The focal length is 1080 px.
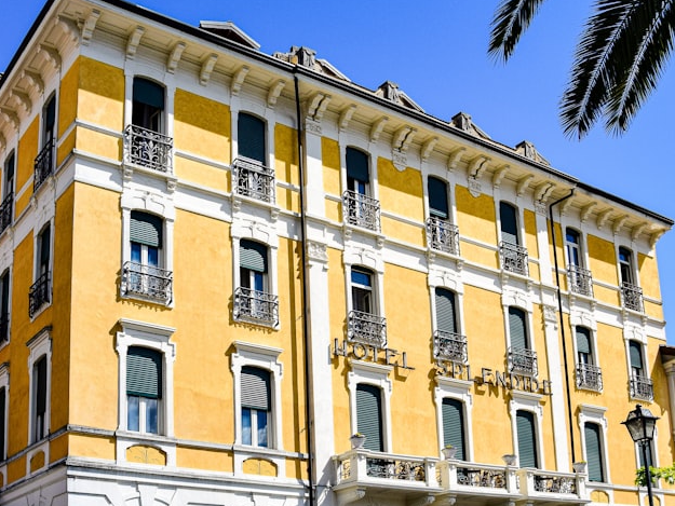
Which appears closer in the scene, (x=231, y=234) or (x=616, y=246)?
(x=231, y=234)

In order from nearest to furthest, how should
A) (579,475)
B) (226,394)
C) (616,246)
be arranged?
(226,394)
(579,475)
(616,246)

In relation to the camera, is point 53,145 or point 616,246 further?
point 616,246

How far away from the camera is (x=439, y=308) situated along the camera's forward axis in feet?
96.3

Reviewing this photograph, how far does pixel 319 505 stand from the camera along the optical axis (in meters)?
24.8

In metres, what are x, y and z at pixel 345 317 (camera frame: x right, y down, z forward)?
(0.18, 1.60, 26.89)

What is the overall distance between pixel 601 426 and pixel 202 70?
16330mm

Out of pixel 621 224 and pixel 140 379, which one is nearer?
pixel 140 379

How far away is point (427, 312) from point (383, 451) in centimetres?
422

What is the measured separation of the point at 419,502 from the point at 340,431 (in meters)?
2.60

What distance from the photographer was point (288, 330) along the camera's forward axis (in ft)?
84.1

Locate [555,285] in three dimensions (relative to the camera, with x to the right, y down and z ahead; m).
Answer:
(6.61, 0.98, 33.00)

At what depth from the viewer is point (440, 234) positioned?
29981mm

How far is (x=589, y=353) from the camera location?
1322 inches

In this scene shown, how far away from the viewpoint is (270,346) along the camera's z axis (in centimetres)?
2509

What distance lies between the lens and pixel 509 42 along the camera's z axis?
13.2 m

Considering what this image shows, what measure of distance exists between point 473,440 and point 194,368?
8805 mm

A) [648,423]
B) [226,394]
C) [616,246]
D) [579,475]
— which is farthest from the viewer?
[616,246]

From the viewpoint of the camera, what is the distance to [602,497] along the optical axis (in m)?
32.0

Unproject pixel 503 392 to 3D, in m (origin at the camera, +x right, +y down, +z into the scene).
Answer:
(4.59, 3.84, 30.12)

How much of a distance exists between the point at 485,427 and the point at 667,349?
31.9 ft

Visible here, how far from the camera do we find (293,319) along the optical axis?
2577cm

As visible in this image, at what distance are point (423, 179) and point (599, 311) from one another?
27.0 feet
